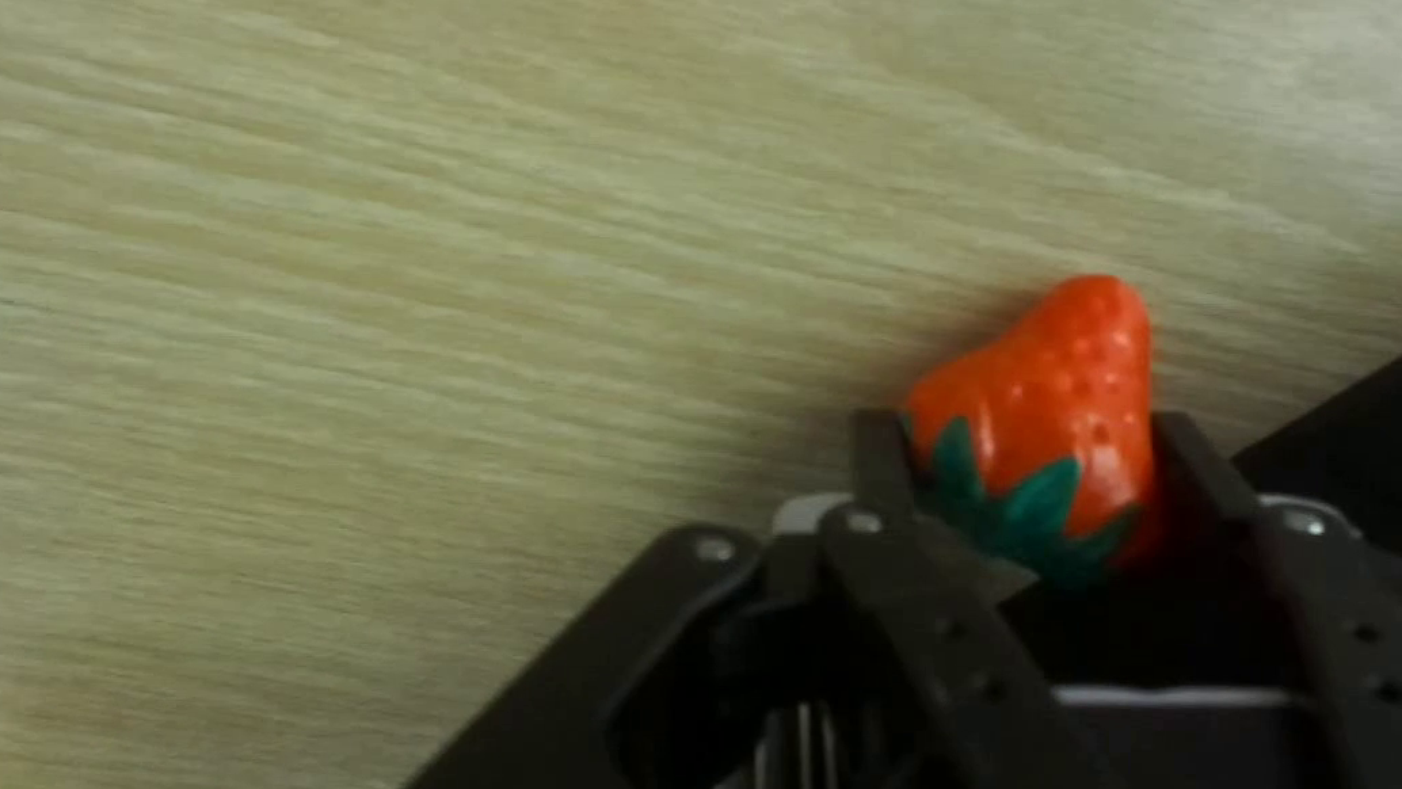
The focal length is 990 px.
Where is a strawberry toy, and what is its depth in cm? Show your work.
Location: (1066, 384)
Opposite edges: (1011, 327), (1095, 579)
Apparent span = sqrt((1095 - 1011)**2 + (579 - 327)**2) = 266 px
Actual span ~ 4.1 cm
Depth = focal length * actual span / apparent span = 990 * 4.1 / 266 = 15.3 cm
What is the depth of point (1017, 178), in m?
0.174
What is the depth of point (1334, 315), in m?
0.185
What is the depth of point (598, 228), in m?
0.172
